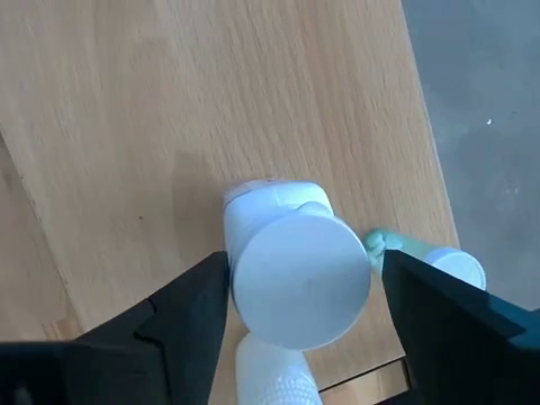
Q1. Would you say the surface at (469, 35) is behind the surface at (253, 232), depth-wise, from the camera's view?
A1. Yes

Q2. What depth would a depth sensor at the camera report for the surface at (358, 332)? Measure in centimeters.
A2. Its depth is about 19.5 centimeters.

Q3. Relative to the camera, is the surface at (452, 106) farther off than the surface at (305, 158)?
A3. Yes

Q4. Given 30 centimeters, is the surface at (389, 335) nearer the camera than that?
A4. Yes

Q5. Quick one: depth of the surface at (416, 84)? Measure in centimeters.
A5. Approximately 18.8 centimeters.

